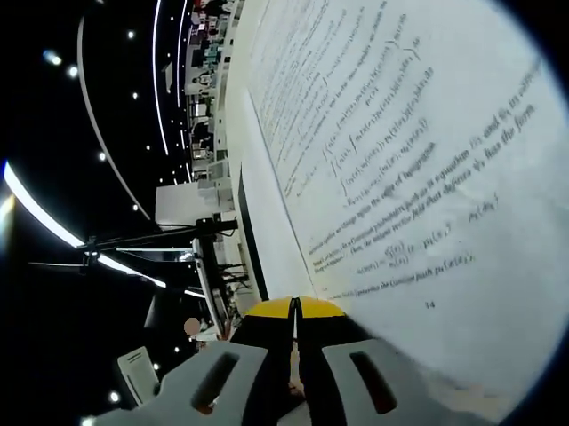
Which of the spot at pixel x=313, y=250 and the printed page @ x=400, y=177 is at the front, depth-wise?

The printed page @ x=400, y=177

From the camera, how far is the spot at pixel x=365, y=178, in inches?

Approx. 2.5 inches

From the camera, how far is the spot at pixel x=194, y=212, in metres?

Approx. 3.913 metres

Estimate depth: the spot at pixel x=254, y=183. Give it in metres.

Approx. 0.254 metres

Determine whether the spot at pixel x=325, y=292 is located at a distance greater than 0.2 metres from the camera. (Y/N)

N

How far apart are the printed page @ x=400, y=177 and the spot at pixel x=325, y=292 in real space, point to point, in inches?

Approx. 3.0 inches

